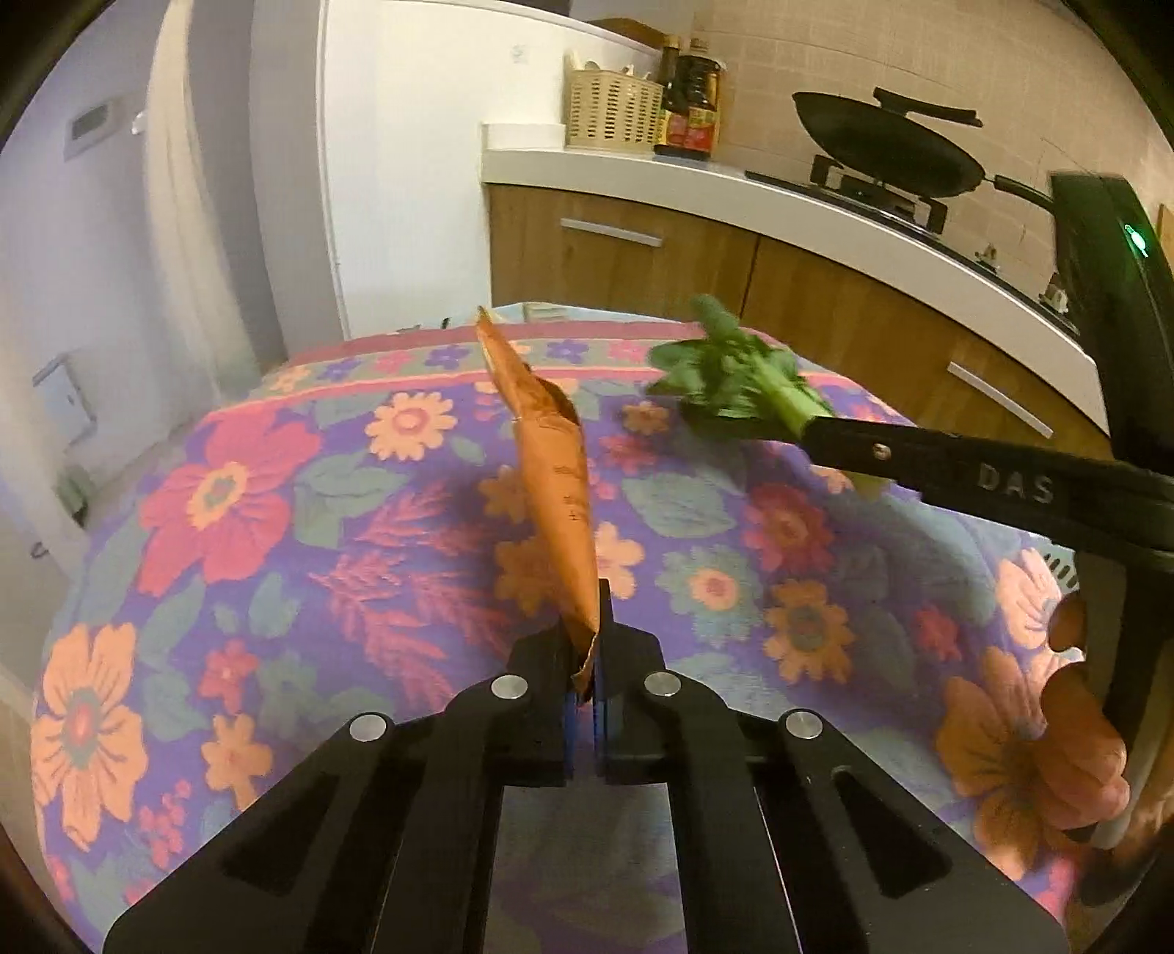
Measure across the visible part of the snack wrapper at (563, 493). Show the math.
Actual size ≈ 1.6 cm
Endpoints: (527, 503), (588, 487)
Size in the image = √((588 − 527)² + (503 − 487)²) = 63 px
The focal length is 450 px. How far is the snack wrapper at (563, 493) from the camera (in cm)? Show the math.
Distance = focal length × actual size / size in the image = 450 × 1.6 / 63 = 11.4 cm
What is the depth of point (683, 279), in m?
0.469
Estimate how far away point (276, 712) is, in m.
0.113
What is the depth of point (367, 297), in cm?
48.6
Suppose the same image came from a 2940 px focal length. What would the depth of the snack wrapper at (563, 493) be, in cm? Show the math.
Distance = focal length × actual size / size in the image = 2940 × 1.6 / 63 = 74.7 cm
